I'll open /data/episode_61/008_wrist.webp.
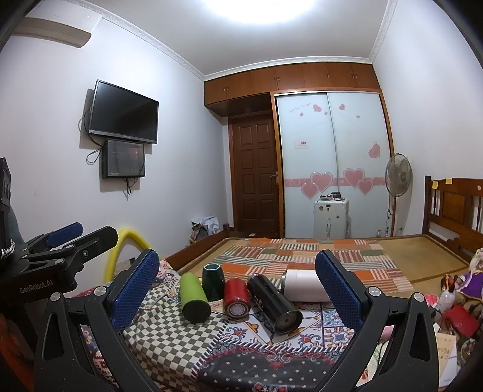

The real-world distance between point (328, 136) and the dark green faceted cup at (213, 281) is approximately 2.17 metres.
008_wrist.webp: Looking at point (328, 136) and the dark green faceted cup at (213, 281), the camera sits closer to the dark green faceted cup at (213, 281).
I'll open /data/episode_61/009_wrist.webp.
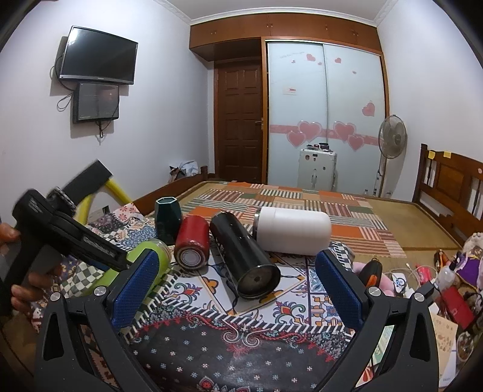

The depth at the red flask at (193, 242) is 0.28 metres.
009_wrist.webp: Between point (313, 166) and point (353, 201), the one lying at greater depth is point (313, 166).
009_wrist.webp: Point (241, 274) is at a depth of 0.21 metres.
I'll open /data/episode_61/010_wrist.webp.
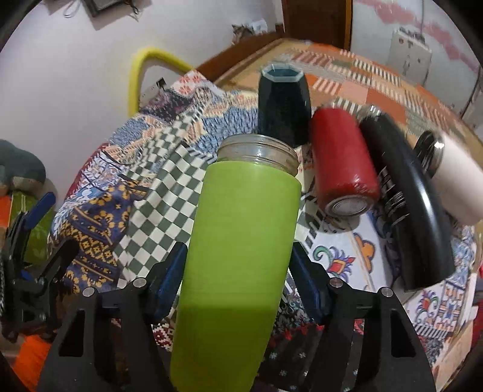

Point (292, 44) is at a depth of 0.80 metres.
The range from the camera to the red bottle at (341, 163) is 0.13 metres.
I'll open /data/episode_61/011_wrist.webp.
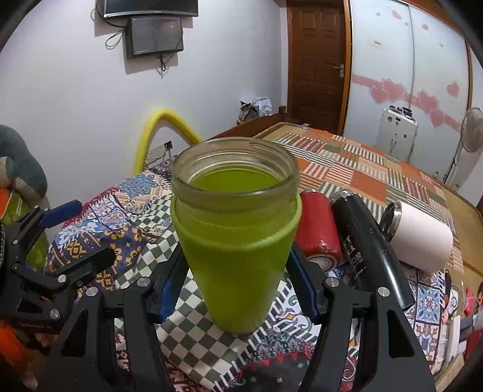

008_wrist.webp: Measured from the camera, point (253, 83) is 2.19 metres away.
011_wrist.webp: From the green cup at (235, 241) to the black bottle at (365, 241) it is 0.19 metres.
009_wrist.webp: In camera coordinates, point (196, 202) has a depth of 1.11 metres.
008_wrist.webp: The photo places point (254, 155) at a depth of 2.98 metres.
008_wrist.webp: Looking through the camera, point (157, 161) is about 1.68 metres away.
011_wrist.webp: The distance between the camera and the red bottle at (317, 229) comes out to 0.20 metres.
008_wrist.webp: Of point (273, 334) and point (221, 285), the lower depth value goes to point (273, 334).
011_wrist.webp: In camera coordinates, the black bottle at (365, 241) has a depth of 0.18 metres.
